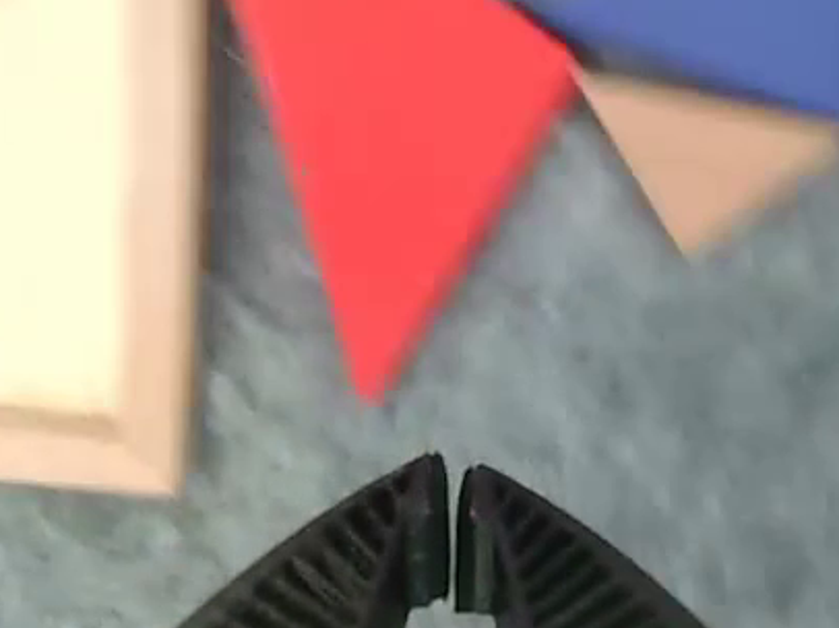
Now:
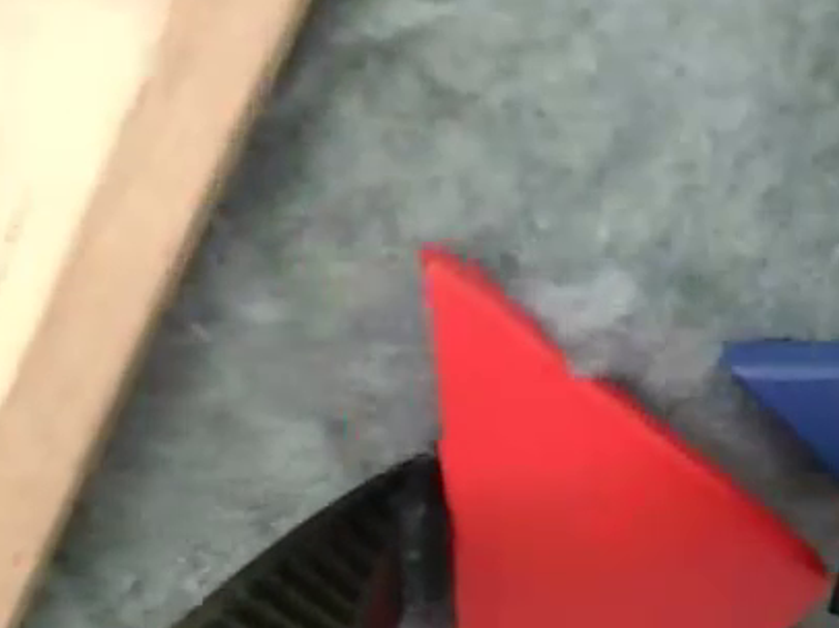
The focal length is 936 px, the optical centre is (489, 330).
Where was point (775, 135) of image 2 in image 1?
out of view
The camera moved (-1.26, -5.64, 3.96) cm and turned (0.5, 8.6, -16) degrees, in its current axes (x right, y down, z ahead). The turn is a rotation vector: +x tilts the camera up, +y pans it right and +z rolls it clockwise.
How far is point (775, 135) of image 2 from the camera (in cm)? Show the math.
In image 1: out of view, so can't triangulate
Depth ≈ 11.8 cm
